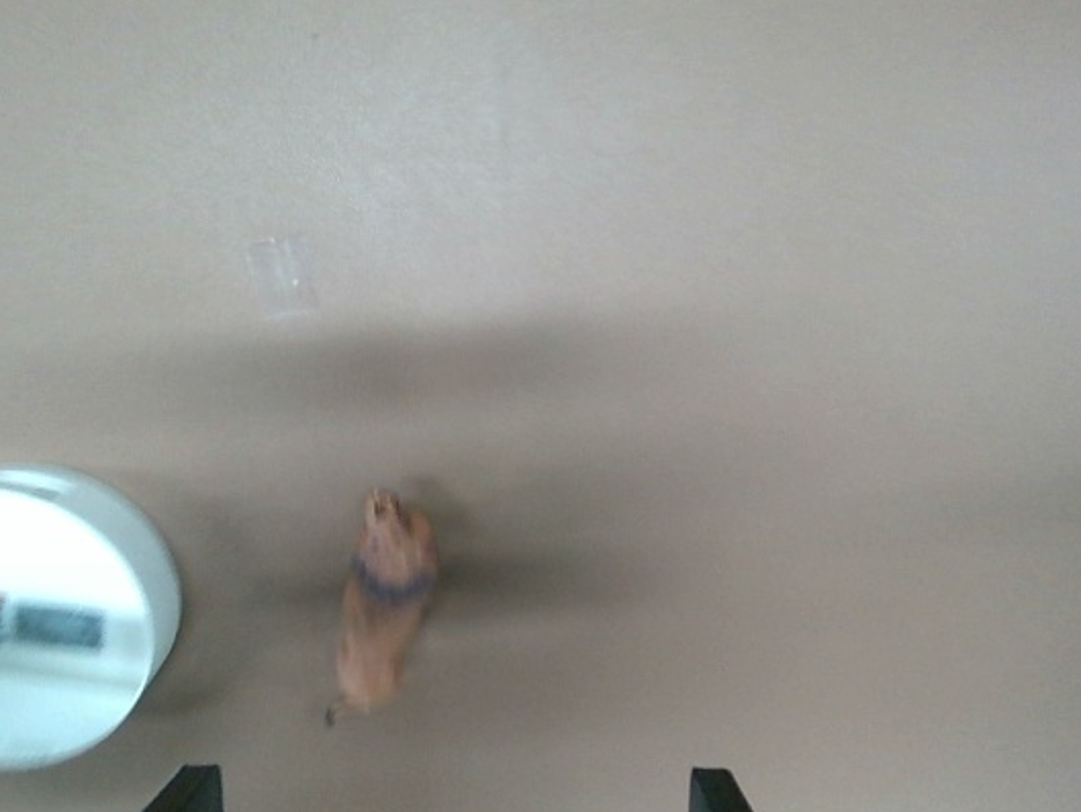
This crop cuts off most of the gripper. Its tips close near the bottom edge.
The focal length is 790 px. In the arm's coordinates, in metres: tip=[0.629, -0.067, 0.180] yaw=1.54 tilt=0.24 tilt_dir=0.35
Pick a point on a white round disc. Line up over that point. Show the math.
White round disc: at (11, 616)
Spot straight below the gripper: (444, 499)
Error right in the picture ≈ -0.170 m
Error up in the picture ≈ -0.029 m
Picture right, in the arm's axes = (cos(yaw), sin(yaw)) = (cos(1.54), sin(1.54)) = (0.031, 1.000)
Picture up, in the arm's axes = (-sin(yaw), cos(yaw)) = (-1.000, 0.031)
Move = error right × picture right + error up × picture up = -0.170 × (0.031, 1.000) + (-0.029) × (-1.000, 0.031) = (0.024, -0.171) m
Target = tip + move = (0.629, -0.067) + (0.024, -0.171) = (0.653, -0.238) m
Distance to move = √(0.024² + (-0.171)²) = 0.173 m
Lined up before the move (within 0.02 m)? 0.173 ≥ 0.02, so no
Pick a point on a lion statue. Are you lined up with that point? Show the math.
Lion statue: at (385, 604)
Spot straight below the gripper: (444, 499)
Error right in the picture ≈ -0.023 m
Error up in the picture ≈ -0.016 m
Picture right, in the arm's axes = (cos(yaw), sin(yaw)) = (cos(1.54), sin(1.54)) = (0.031, 1.000)
Picture up, in the arm's axes = (-sin(yaw), cos(yaw)) = (-1.000, 0.031)
Move = error right × picture right + error up × picture up = -0.023 × (0.031, 1.000) + (-0.016) × (-1.000, 0.031) = (0.015, -0.023) m
Target = tip + move = (0.629, -0.067) + (0.015, -0.023) = (0.644, -0.090) m
Distance to move = √(0.015² + (-0.023)²) = 0.027 m
Lined up (within 0.02 m)? 0.027 ≥ 0.02, so no
